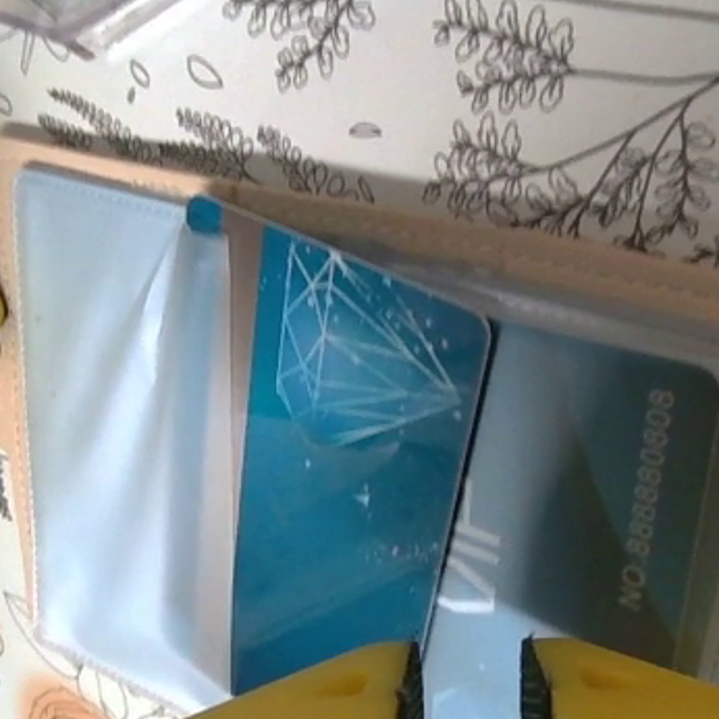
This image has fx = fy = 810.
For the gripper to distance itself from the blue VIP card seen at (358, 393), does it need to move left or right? right
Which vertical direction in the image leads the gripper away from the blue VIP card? down
